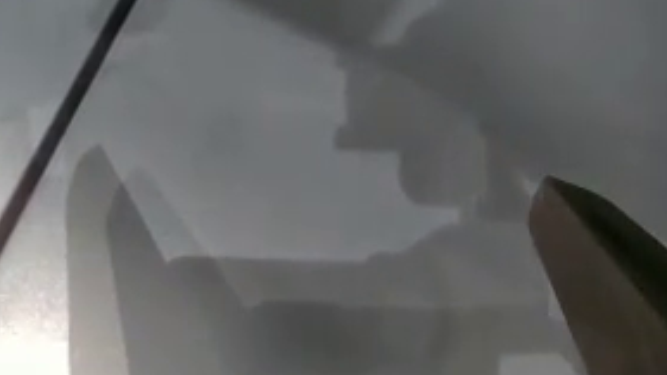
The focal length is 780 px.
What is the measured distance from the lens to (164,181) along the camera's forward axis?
19.0 centimetres

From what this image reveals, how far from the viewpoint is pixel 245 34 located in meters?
0.200

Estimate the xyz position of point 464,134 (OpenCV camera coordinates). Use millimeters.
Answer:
(31, -13, 203)

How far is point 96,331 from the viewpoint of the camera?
0.180 metres

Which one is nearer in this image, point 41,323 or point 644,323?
point 644,323

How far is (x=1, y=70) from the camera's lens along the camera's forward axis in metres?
0.189

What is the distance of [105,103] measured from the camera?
191mm

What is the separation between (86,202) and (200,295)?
3.6cm

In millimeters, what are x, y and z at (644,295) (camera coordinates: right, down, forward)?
(36, 13, 100)

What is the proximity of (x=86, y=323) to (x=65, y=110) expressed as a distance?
0.054 m

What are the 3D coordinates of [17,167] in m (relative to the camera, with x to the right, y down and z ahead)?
(-0.079, -0.005, 0.185)

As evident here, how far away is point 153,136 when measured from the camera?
19.1 cm

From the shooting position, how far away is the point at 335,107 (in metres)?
0.199

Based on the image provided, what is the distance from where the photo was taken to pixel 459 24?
8.19 inches

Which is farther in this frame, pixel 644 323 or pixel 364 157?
pixel 364 157

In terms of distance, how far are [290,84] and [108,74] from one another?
0.047 m

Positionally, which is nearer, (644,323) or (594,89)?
(644,323)

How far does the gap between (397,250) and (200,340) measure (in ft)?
0.172

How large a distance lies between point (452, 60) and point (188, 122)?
6.8 centimetres

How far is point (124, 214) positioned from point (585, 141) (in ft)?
0.377

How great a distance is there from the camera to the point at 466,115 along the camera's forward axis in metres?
0.204
